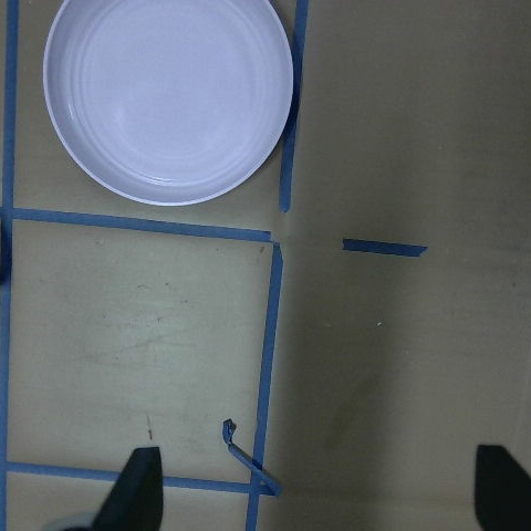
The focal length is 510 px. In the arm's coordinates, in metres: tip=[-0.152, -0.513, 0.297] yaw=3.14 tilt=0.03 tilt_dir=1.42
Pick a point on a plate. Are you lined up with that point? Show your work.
Plate: pixel (169, 91)
Spot straight below the gripper: (297, 285)
Offset right in the picture: about -0.105 m
Offset up in the picture: about 0.169 m
Picture right, in the arm's axes = (cos(yaw), sin(yaw)) = (cos(3.14), sin(3.14)) = (-1.000, 0.002)
Picture up, in the arm's axes = (-sin(yaw), cos(yaw)) = (-0.002, -1.000)
Move = offset right * picture right + offset up * picture up = -0.105 * (-1.000, 0.002) + 0.169 * (-0.002, -1.000) = (0.105, -0.169) m
Target = tip + move = (-0.152, -0.513) + (0.105, -0.169) = (-0.047, -0.682) m
Distance to move = sqrt(0.105^2 + (-0.169)^2) = 0.199 m
Lined up (within 0.02 m)? 0.199 >= 0.02, so no
